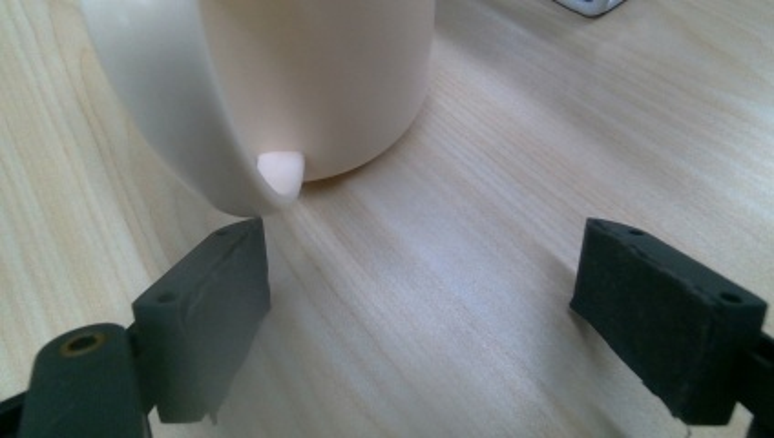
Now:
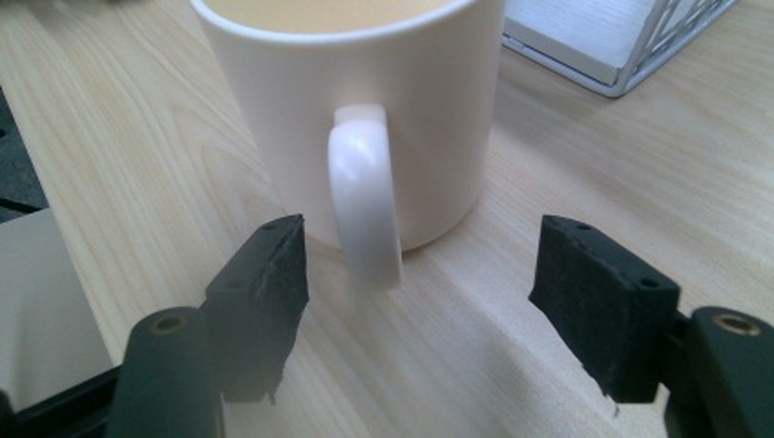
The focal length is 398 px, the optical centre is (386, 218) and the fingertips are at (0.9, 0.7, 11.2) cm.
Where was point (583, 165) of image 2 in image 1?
[550, 90]
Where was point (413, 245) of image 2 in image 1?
[329, 173]
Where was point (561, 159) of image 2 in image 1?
[525, 82]
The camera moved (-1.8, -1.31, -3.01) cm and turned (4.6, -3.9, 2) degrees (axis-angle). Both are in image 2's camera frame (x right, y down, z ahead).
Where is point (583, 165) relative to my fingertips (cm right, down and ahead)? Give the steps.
Same point in image 1: (550, 90)
Lens distortion: small
Without the rotation = (550, 90) rotated by (-4.6, 3.9, -2) degrees = (574, 115)
Disparity in y = 115 − 165 = -50 px
Pixels from centre = 115 − 218 = -103 px
Depth = (focal length × move down − pixels from centre × move ahead) ÷ disparity = (398 × (-1.31) − (-103) × (-3.01)) ÷ (-50) = (-521.38 − 310.03) ÷ (-50) = -831.41 ÷ (-50) = 16.6 cm
Right of the camera = (x − centre x) × depth ÷ focal length = (583 − 386) × 16.6 ÷ 398 = 8.2 cm
Down from the camera = (y − centre y) × depth ÷ focal length = (165 − 218) × 16.6 ÷ 398 = -2.2 cm
Offset = (right, down, depth) − fingertips = (8.2, -2.2, 16.6) − (0.9, 0.7, 11.2) = (7.3, -2.9, 5.4) cm
Would the fingertips close on that exact spot? no
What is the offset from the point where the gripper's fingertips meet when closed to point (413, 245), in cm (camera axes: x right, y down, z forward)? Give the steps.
Same point in image 1: (329, 173)
Lens distortion: small
Without the rotation = (329, 173) rotated by (-4.6, 3.9, -2) degrees = (356, 207)
Disparity in x = 356 − 413 = -57 px
Pixels from centre = 356 − 386 = -30 px
Depth = (focal length × move right − pixels from centre × move ahead) ÷ disparity = (398 × (-1.8) − (-30) × (-3.01)) ÷ (-57) = (-716.4 − 90.3) ÷ (-57) = -806.7 ÷ (-57) = 14.2 cm
Right of the camera = (x − centre x) × depth ÷ focal length = (413 − 386) × 14.2 ÷ 398 = 1.0 cm
Down from the camera = (y − centre y) × depth ÷ focal length = (245 − 218) × 14.2 ÷ 398 = 1.0 cm
Offset = (right, down, depth) − fingertips = (1.0, 1.0, 14.2) − (0.9, 0.7, 11.2) = (0.1, 0.3, 3.0) cm
Would the fingertips close on that exact spot? no
